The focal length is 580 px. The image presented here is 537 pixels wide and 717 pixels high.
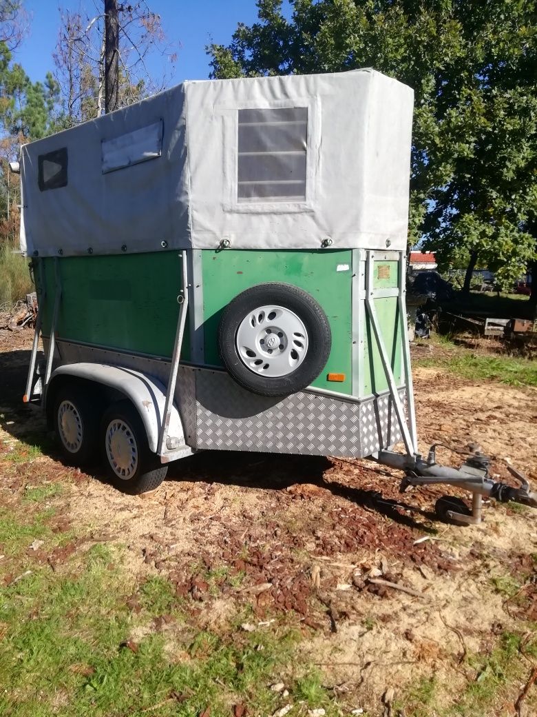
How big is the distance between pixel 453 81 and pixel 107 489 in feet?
35.1

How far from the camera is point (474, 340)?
12.7 meters

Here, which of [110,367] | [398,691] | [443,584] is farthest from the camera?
[110,367]

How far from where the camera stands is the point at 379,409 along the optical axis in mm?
4363

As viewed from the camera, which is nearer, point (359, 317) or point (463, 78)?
point (359, 317)

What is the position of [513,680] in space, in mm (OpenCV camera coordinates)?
(1212, 1589, 2840)

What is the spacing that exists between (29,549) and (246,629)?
5.89 ft

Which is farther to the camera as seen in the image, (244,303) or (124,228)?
(124,228)

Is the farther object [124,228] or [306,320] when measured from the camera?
[124,228]

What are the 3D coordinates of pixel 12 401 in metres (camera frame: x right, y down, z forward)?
(-3.55, 0.60, 7.95)

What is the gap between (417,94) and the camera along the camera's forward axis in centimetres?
1095

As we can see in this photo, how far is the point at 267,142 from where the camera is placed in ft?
13.4

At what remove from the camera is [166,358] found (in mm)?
4730

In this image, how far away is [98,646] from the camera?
3096 mm

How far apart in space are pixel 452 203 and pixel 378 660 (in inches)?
451

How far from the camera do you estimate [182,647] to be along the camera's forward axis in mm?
3098

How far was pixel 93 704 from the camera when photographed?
2.70m

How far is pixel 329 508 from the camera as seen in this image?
4.57m

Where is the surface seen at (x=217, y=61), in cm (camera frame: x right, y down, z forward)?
(-125, -725, 1403)

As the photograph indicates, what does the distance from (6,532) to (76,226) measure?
291cm

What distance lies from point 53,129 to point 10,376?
62.6ft

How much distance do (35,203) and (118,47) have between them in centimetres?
617

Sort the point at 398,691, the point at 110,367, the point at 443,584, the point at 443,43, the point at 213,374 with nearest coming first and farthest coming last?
the point at 398,691, the point at 443,584, the point at 213,374, the point at 110,367, the point at 443,43
